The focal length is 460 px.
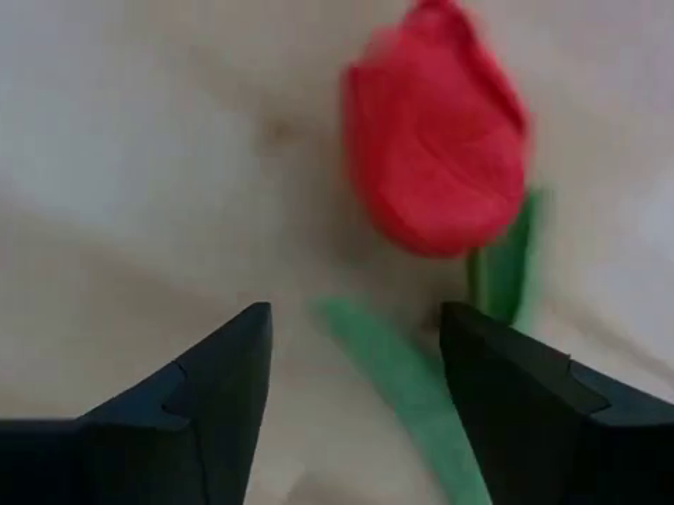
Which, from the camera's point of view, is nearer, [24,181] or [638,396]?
[638,396]

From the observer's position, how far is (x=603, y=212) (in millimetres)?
114

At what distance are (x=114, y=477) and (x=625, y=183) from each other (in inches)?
4.78

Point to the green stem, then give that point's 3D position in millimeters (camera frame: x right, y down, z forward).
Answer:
[412,393], at (20, 38, 124)

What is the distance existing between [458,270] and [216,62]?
77mm

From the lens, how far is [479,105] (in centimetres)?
8.6

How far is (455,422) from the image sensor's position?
125 millimetres

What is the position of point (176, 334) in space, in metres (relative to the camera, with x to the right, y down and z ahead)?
(-0.043, 0.022, 0.120)

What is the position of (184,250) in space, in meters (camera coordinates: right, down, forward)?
(-0.038, -0.001, 0.114)

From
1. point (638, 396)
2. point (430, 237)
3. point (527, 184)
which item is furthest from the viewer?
point (527, 184)

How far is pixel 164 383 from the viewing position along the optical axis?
2.57 inches

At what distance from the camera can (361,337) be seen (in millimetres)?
120

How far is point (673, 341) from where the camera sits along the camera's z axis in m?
0.123

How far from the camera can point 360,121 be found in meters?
0.089

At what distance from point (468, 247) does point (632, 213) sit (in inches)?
2.02

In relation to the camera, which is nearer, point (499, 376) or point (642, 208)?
point (499, 376)

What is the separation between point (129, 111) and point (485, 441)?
10.5cm

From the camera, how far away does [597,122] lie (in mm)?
108
